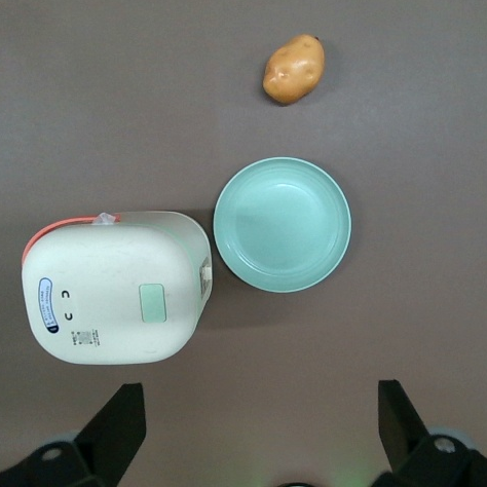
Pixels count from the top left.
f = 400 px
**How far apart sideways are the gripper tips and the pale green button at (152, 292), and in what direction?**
Left 14.0 centimetres.

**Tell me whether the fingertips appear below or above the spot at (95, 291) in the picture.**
Below.

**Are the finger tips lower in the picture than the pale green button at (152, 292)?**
Yes.

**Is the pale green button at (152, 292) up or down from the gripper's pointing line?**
Down.

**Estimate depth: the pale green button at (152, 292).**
42.6 centimetres.

